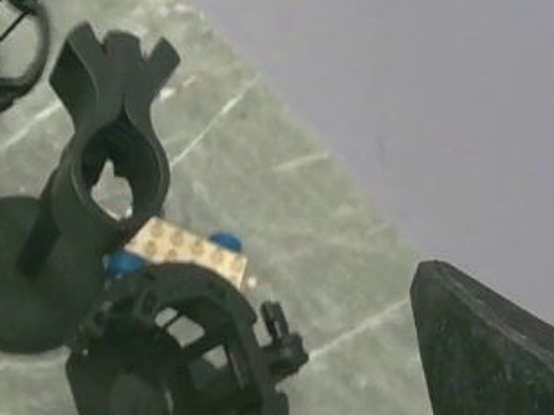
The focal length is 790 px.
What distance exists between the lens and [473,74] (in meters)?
0.58

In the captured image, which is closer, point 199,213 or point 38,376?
point 38,376

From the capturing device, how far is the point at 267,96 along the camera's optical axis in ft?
2.29

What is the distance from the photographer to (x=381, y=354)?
2.081 feet

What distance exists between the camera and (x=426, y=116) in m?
0.63

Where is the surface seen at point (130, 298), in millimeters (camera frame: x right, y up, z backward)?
(-64, -39, -337)

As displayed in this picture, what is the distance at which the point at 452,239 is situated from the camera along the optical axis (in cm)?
67.3

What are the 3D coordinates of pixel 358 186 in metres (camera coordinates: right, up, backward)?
(0.070, 0.019, -0.701)

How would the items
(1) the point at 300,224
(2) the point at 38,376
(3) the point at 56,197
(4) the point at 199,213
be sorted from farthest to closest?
1. (1) the point at 300,224
2. (4) the point at 199,213
3. (2) the point at 38,376
4. (3) the point at 56,197

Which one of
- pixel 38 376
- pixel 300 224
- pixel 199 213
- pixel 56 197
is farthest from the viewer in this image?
pixel 300 224

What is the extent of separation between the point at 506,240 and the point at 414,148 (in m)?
0.10

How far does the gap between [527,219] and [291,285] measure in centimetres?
18.9

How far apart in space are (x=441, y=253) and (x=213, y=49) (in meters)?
0.27

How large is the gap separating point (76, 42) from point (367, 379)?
38.1 cm

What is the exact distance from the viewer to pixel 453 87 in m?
0.60

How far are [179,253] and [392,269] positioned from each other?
20.8 cm

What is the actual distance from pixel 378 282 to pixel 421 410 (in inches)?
4.20

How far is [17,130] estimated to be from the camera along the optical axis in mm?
569

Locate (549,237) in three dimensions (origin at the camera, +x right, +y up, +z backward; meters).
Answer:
(0.206, -0.022, -0.615)

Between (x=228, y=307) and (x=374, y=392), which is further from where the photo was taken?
(x=374, y=392)

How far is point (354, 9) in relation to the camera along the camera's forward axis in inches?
24.21

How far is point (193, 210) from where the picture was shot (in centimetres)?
61.0
